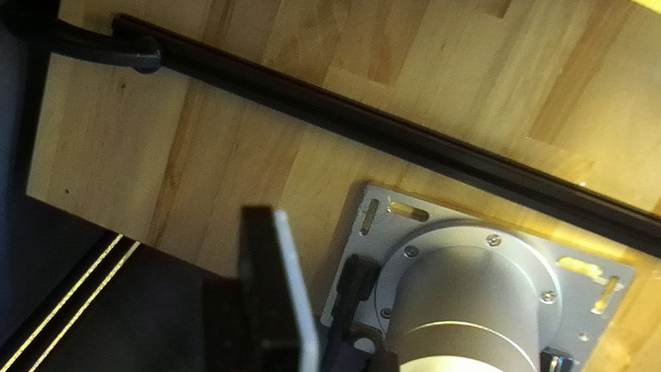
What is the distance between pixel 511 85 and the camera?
0.59 metres

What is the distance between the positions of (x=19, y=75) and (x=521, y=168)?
0.37 metres

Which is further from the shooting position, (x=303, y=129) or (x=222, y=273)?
(x=222, y=273)

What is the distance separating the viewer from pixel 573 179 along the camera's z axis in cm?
61.1

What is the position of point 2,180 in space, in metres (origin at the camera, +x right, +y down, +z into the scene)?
(-0.271, -0.007, 0.684)

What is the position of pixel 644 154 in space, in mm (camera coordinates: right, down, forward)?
(193, -18, 598)

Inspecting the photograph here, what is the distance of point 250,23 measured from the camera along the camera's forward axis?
23.55 inches

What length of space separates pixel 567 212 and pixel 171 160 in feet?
0.92

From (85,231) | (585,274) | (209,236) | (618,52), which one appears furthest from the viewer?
(85,231)

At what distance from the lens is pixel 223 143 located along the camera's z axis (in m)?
0.64

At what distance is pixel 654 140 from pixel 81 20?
391 millimetres

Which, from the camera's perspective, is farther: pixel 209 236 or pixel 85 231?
pixel 85 231

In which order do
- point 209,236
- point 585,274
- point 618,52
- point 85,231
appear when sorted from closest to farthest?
point 618,52, point 585,274, point 209,236, point 85,231

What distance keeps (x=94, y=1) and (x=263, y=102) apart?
0.14 m

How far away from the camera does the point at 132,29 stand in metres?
0.60

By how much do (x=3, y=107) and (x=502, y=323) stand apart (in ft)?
1.30

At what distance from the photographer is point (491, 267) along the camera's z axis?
571 millimetres

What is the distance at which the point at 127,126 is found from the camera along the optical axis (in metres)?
0.65

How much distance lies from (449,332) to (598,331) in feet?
0.60

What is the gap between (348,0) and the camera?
58.3 cm

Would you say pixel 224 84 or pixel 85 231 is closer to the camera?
pixel 224 84

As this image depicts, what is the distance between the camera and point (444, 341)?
497 mm

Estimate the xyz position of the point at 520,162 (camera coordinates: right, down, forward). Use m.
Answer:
(0.122, -0.015, 0.612)
